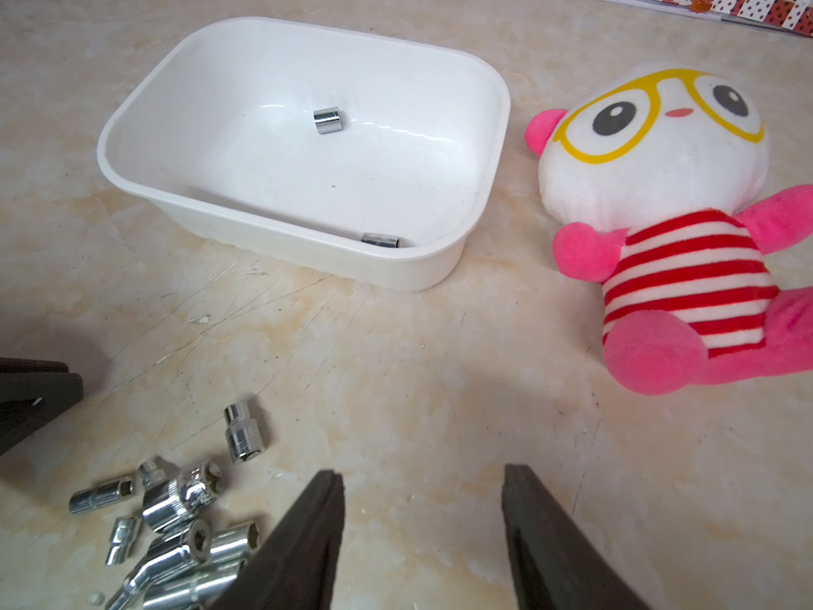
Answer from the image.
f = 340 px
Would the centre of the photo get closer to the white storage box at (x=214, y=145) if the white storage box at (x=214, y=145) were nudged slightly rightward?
Yes

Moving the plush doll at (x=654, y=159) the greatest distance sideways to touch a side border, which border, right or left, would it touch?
Left

